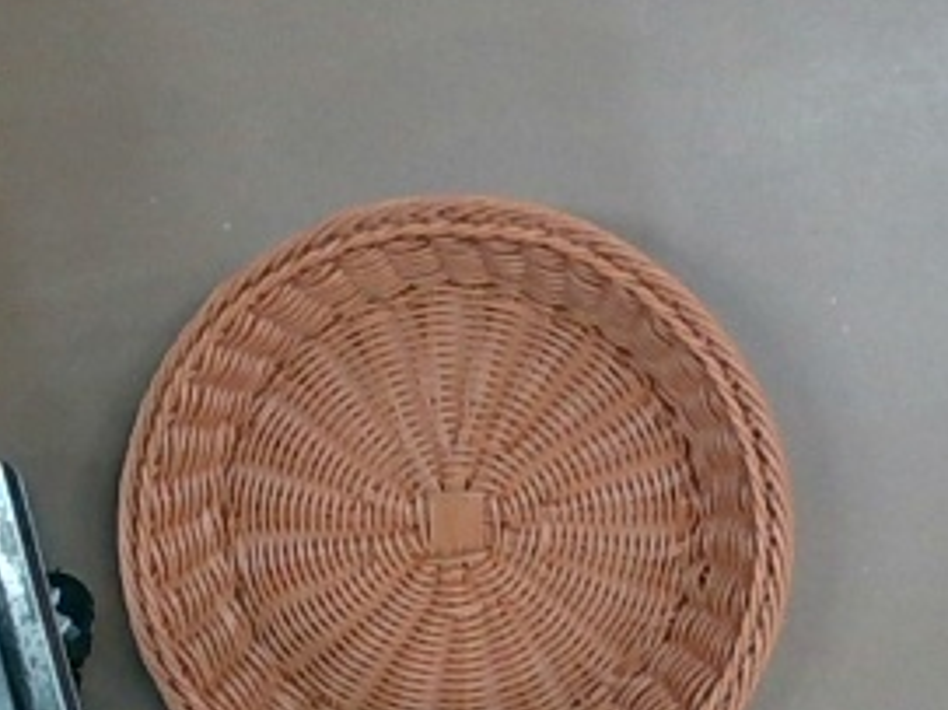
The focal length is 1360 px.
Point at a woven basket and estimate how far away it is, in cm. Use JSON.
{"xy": [456, 522], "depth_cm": 62.3}
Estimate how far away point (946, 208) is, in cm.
62.8
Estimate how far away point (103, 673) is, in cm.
65.1
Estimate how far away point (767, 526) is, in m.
0.582
